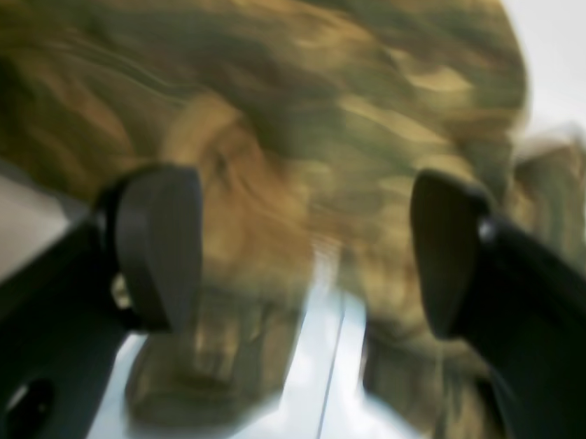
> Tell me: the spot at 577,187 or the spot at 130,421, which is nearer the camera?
spot at 130,421
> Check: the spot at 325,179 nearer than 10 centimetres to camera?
no
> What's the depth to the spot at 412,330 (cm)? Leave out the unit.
23.9
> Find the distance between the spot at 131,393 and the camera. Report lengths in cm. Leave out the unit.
21.9
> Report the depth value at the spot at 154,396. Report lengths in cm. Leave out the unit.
22.1
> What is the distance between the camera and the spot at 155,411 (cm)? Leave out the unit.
22.0
